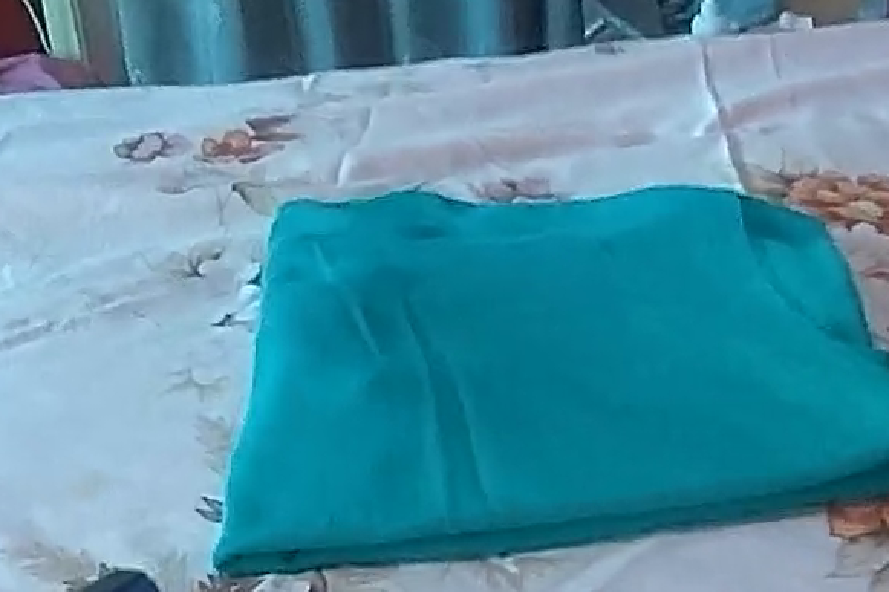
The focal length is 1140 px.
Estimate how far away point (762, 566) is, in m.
0.376
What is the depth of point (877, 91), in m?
0.765
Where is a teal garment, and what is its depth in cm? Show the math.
Pixel: (514, 377)
Opposite edges: (253, 389), (874, 344)
Size in the image = √((874 − 253)² + (389 − 344)²) = 623 px
Actual size ≈ 24.6 cm
Distance = focal length × actual size ÷ size in the image = 1140 × 24.6 ÷ 623 = 45.0 cm
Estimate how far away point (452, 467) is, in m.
0.396
